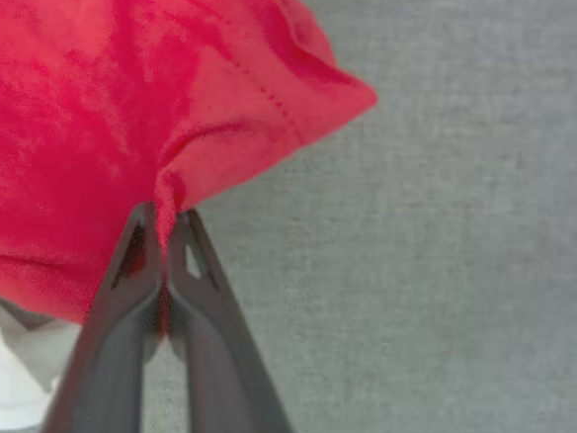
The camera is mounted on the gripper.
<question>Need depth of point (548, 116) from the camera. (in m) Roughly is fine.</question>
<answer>Around 0.14 metres.</answer>
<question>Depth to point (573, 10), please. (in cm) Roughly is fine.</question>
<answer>It's about 13 centimetres away.</answer>
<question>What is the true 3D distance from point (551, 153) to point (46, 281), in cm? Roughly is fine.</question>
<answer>Approximately 13 centimetres.</answer>
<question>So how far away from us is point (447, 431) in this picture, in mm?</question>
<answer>163 millimetres, roughly.</answer>
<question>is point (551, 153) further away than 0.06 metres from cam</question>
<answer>yes</answer>
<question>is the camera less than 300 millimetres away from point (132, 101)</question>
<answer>yes</answer>
